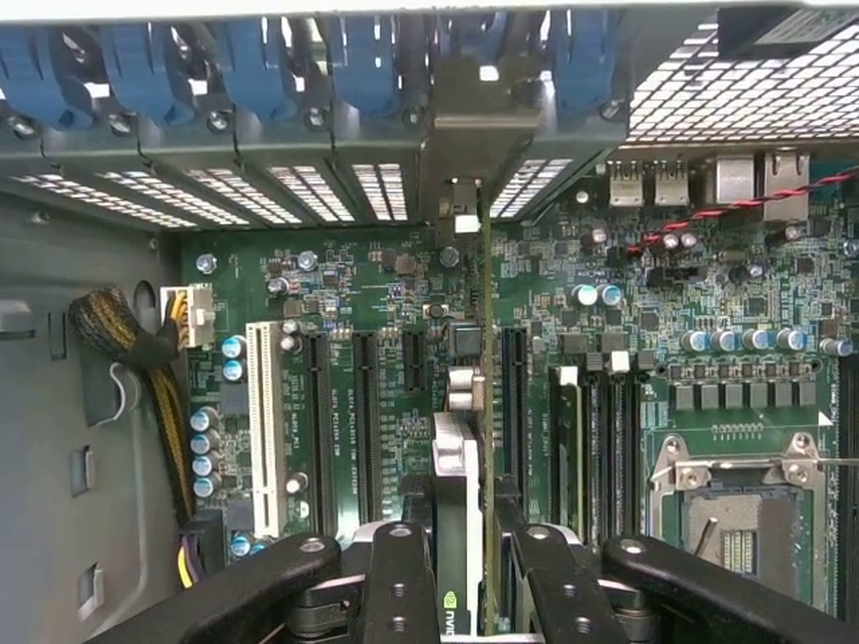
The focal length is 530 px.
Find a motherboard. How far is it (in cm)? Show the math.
Position in the image: (666, 383)
Edge pixels: (190, 355), (840, 402)
Size in pixels = sqrt((840 - 190)**2 + (402 - 355)**2) = 652 px
True size ~ 27.6 cm
Depth = focal length * true size / size in pixels = 530 * 27.6 / 652 = 22.4 cm
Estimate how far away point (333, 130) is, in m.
0.109
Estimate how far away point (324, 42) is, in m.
0.103
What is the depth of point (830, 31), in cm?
8.3
